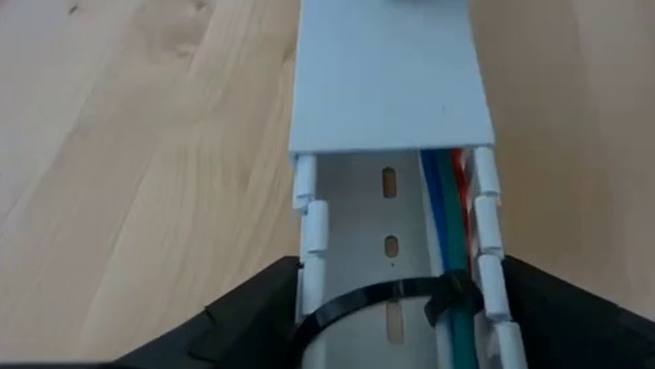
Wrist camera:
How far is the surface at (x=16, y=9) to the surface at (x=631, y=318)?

~12.4 inches

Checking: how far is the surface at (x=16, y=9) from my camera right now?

~10.0 inches

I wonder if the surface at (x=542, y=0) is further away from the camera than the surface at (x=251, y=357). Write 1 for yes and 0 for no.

1

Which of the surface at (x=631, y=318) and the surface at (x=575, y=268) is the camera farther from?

the surface at (x=575, y=268)

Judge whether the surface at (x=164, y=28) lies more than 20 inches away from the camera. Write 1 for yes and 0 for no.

0

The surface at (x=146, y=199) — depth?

~6.7 inches

